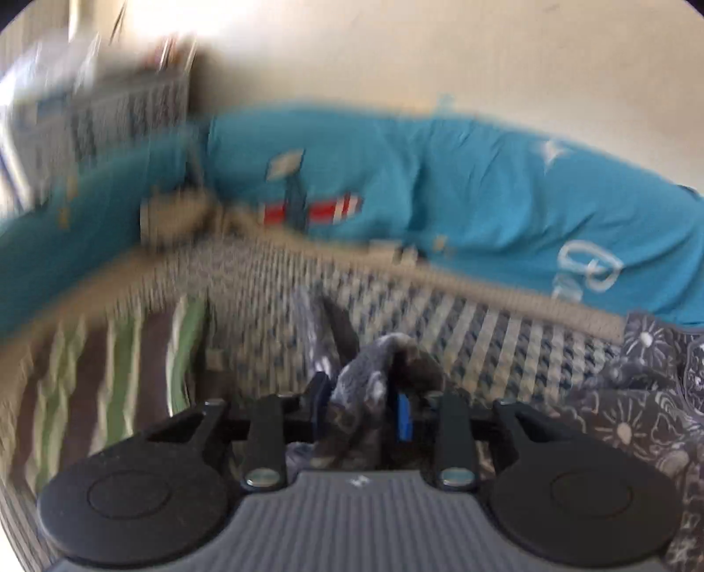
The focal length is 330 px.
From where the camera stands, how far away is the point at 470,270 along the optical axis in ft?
1.083

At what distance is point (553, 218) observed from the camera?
0.931ft

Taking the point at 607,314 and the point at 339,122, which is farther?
the point at 339,122

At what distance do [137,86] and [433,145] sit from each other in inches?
19.63

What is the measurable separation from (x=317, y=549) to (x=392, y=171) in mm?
349

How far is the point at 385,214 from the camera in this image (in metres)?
0.354

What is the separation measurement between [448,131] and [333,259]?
0.636 feet

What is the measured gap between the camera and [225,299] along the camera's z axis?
0.321m

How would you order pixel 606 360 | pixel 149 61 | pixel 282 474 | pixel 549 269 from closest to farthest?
pixel 282 474, pixel 606 360, pixel 549 269, pixel 149 61

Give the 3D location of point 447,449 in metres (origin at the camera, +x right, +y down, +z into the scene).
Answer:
(0.021, 0.034, 0.070)

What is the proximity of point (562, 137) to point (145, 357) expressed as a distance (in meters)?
0.493

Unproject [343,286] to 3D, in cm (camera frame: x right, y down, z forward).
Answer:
(-1.7, -1.7, 34.1)

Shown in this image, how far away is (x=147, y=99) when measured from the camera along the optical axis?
1.318ft

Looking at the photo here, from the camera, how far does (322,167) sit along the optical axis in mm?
379

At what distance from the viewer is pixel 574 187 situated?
0.268 metres

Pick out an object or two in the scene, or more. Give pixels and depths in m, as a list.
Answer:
- striped cloth [101,374]: 0.208 m
- plain cream wall [440,57]: 0.319 m
- laundry basket [110,114]: 0.348 m

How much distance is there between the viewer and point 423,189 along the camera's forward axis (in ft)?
1.096

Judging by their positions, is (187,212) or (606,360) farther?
(187,212)
